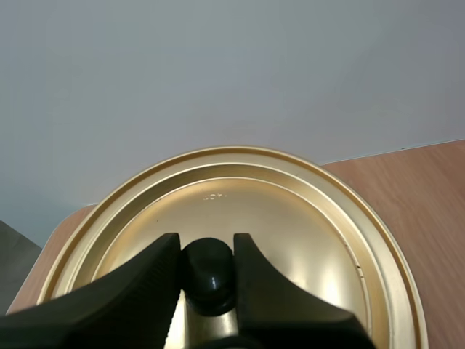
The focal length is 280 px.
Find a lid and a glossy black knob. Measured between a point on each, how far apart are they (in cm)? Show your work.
Lid: at (314, 228), depth ≈ 15.2 cm
Glossy black knob: at (207, 273), depth ≈ 10.5 cm
Offset in the image plane ≈ 5.3 cm
Depth offset = 15.2 - 10.5 = 4.7 cm
Straight-line distance = √(offset in the image plane² + depth offset²) = √(5.3² + 4.7²) = 7.1 cm
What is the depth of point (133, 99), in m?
0.300
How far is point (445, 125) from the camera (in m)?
0.331
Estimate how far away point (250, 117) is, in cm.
31.9
